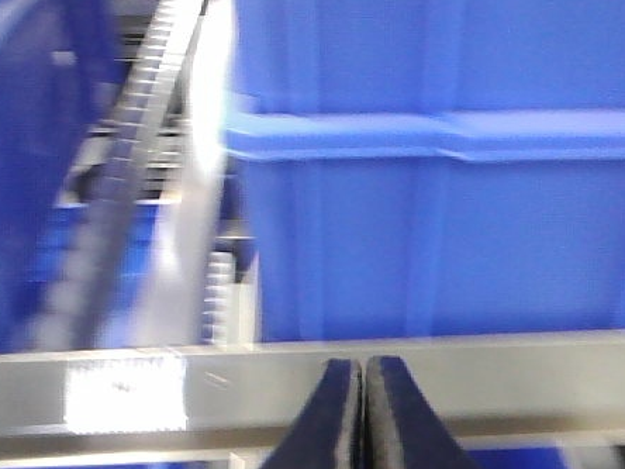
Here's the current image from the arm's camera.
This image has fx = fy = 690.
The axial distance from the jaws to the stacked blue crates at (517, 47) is 10.7 inches.
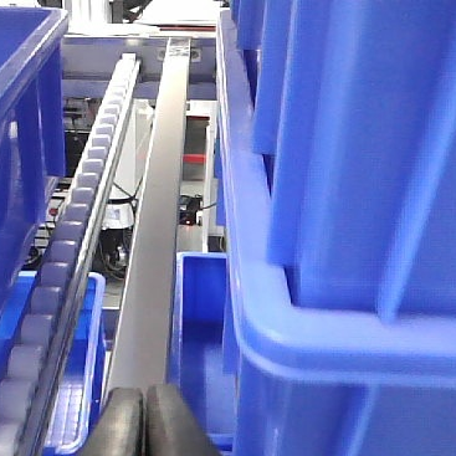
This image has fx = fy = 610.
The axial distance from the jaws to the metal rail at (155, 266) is 14.8 inches.
